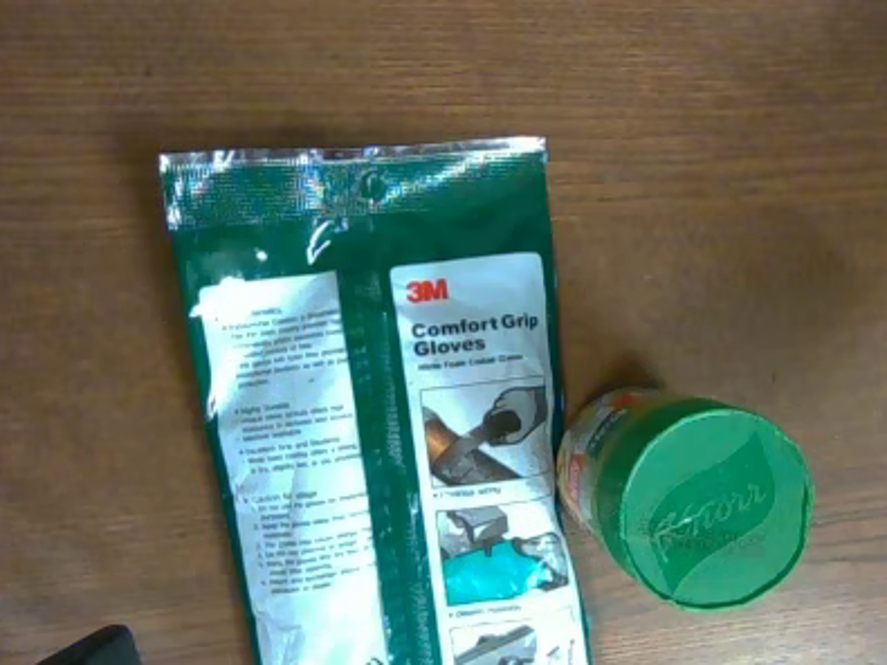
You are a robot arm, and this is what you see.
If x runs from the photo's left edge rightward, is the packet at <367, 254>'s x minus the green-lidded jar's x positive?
no
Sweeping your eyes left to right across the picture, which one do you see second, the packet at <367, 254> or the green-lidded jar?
the green-lidded jar
